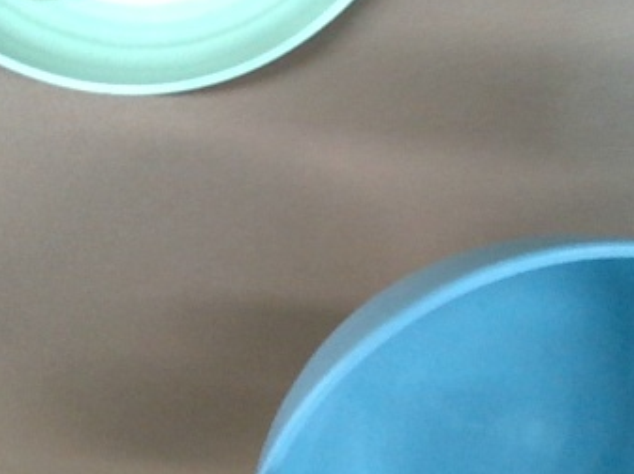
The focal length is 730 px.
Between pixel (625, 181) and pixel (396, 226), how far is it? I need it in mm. 89
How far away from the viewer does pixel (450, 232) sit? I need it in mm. 284
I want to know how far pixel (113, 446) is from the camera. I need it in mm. 304
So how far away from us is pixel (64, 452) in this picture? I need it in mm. 304
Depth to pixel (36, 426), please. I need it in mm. 301
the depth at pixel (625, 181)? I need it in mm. 281
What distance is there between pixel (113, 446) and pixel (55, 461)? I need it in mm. 27
